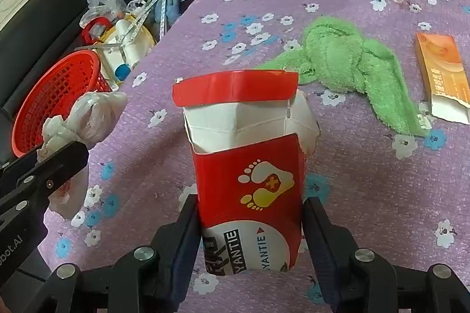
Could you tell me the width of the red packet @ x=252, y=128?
45mm.

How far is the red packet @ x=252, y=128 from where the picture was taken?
103mm.

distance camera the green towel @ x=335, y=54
217mm.

